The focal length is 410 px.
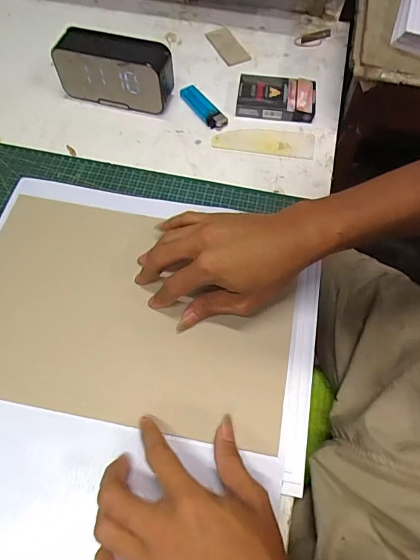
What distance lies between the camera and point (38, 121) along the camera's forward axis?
532 mm

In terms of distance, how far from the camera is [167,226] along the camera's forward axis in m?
0.40

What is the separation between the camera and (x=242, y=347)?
0.37 meters

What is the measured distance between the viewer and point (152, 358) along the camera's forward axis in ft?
1.21

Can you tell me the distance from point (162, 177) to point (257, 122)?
0.15 metres

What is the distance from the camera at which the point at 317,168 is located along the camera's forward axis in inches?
19.16

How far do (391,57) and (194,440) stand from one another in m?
0.44

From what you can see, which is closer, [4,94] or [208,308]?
[208,308]

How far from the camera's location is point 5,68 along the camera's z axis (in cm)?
58.4

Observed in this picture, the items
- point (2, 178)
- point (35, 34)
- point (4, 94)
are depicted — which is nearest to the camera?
point (2, 178)

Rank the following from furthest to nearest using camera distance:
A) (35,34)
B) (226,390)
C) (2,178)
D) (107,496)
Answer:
1. (35,34)
2. (2,178)
3. (226,390)
4. (107,496)

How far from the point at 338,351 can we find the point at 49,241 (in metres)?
0.38

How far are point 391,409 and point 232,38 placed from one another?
55.9cm

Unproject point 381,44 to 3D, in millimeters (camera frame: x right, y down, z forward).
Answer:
(185, -254, 442)

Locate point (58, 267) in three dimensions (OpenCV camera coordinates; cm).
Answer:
(-15.5, -1.3, 41.8)

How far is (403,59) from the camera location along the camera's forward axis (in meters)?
0.44

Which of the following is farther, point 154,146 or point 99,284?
point 154,146

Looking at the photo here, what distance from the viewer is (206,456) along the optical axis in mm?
327

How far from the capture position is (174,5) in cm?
65.9

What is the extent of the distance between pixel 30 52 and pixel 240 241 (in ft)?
1.67

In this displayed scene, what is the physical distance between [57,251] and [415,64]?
0.43 m

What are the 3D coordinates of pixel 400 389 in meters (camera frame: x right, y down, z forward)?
(0.206, 0.118, 0.442)

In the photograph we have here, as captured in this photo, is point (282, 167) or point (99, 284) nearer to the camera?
point (99, 284)
